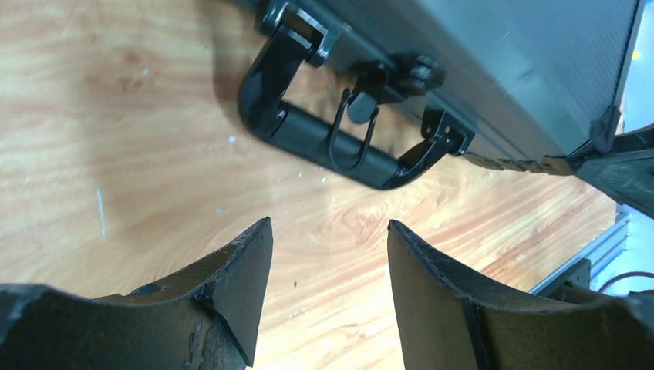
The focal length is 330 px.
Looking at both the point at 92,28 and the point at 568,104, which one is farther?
the point at 568,104

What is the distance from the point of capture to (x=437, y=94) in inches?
7.45

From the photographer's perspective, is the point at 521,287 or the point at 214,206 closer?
the point at 214,206

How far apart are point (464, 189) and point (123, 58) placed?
27.7 centimetres

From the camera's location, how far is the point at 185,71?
0.540 ft

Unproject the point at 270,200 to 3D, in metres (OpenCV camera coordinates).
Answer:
(-0.037, 0.007, 0.200)

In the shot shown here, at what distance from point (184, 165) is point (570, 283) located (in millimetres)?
516

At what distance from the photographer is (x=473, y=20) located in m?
0.135

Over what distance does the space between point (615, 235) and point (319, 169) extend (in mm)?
648

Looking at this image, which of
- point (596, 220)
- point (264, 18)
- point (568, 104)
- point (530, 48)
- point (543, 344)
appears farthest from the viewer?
point (596, 220)

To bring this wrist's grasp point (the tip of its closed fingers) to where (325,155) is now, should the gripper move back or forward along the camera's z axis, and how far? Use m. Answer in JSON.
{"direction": "forward", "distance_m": 0.045}

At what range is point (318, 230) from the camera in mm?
223

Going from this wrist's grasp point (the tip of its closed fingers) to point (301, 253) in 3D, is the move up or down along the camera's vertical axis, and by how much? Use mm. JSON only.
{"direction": "down", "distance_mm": 25}

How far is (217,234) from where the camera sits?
184 mm

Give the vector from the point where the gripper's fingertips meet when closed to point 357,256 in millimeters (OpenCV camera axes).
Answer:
(19, 32, 96)

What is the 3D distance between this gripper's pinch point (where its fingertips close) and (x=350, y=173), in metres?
0.063

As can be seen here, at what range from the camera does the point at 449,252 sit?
1.012 ft

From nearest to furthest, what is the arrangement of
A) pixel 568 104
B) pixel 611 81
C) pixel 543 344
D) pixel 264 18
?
pixel 543 344 < pixel 264 18 < pixel 568 104 < pixel 611 81

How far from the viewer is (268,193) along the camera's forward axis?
0.198m

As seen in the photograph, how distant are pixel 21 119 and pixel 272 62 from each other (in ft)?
0.342

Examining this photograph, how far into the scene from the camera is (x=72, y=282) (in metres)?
0.149

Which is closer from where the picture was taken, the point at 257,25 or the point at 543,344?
the point at 543,344

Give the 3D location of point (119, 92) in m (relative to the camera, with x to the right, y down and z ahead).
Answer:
(-0.097, -0.044, 0.150)

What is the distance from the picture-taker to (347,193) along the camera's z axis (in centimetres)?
23.3

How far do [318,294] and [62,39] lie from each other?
0.192m

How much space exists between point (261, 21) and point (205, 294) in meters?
0.117

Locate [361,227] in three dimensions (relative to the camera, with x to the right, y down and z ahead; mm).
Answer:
(21, 28, 243)
